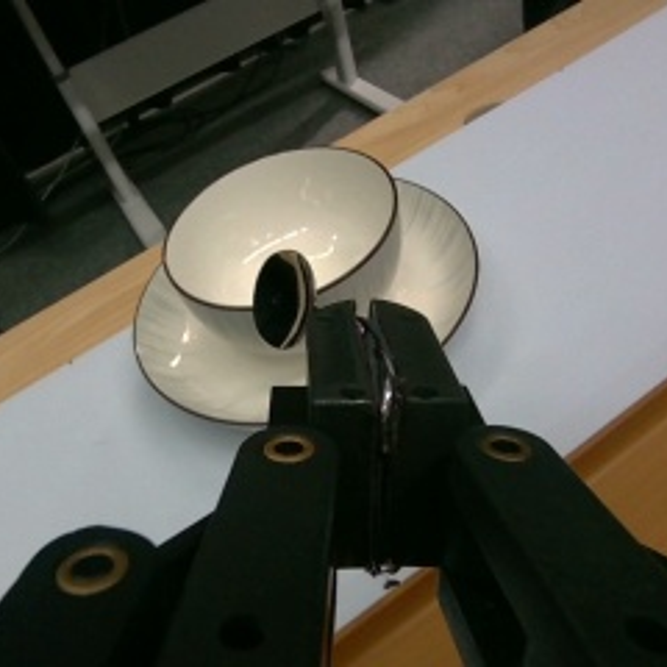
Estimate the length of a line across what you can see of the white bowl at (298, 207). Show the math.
Physical size ≈ 11.0 cm
Edges: (183, 296), (396, 193)
Apparent size = √((396 - 183)² + (296 - 193)²) = 237 px
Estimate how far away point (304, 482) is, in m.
0.07
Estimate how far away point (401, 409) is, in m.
0.08
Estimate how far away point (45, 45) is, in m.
1.40
